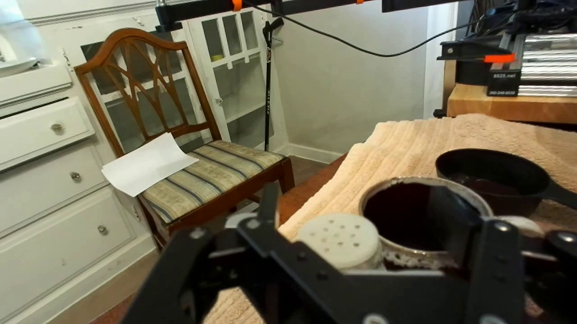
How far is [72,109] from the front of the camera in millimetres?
1124

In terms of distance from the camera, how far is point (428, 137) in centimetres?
45.4

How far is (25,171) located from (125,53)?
526 millimetres

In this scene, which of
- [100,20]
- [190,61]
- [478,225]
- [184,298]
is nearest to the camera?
[184,298]

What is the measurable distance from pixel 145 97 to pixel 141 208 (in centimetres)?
44.1

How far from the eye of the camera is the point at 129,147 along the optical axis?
1344mm

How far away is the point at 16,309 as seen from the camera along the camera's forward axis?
116.5 cm

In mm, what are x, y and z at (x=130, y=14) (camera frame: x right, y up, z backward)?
(-614, 571, -1267)

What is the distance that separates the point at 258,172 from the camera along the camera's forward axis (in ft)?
3.74

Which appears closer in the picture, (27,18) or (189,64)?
(27,18)

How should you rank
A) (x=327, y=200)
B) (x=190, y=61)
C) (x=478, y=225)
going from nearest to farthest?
1. (x=478, y=225)
2. (x=327, y=200)
3. (x=190, y=61)

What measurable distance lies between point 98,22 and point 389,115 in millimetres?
1293

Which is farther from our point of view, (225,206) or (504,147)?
(225,206)

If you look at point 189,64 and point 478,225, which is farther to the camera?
point 189,64

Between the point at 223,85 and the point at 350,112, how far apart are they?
0.69m

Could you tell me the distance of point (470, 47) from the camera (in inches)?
20.30

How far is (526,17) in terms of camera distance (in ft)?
1.88

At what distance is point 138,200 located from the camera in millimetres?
1181

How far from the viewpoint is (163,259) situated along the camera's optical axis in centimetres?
9.8

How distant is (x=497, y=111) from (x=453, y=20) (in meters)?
1.02

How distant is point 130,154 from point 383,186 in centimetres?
120.0

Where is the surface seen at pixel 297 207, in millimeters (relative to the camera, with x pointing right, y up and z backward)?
(7, -49, -366)

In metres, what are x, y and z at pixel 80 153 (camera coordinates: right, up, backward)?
(-0.764, 0.035, -1.203)
